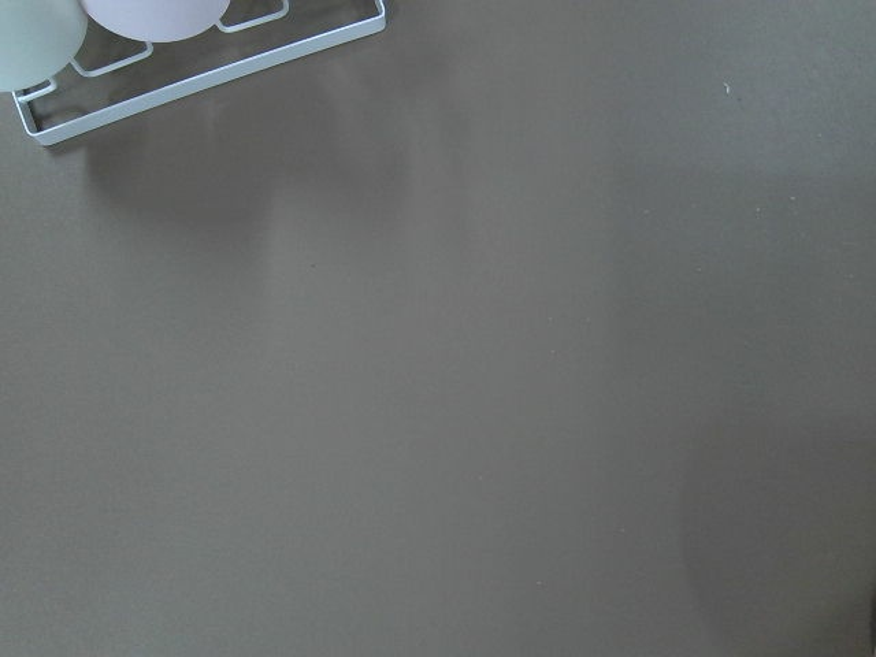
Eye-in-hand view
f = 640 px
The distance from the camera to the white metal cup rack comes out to fifteen inches.
